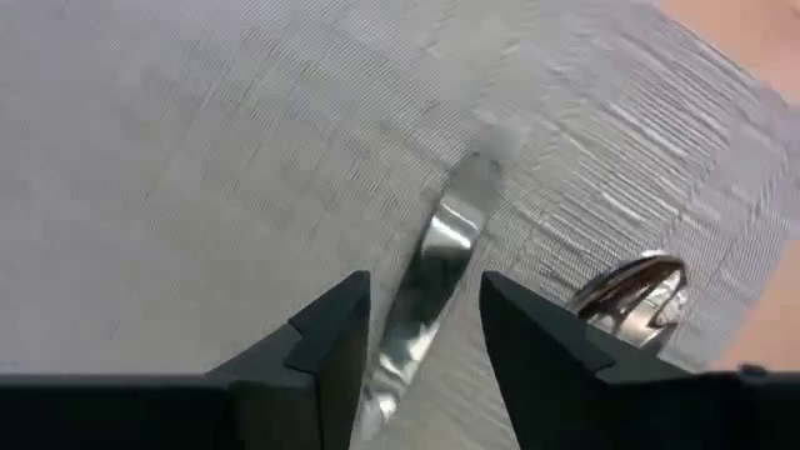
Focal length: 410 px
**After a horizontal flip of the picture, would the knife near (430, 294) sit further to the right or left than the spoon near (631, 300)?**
right

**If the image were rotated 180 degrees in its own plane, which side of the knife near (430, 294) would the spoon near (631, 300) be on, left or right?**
left

